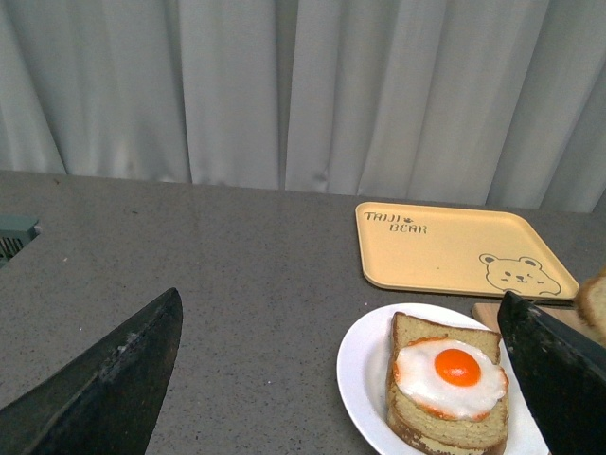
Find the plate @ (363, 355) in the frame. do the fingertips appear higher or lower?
Higher.

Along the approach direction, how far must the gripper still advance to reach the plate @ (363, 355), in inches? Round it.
Roughly 8 inches.

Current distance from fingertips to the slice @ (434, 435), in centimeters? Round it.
Roughly 27 centimeters.

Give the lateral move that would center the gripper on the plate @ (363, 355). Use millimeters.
53 millimeters right.

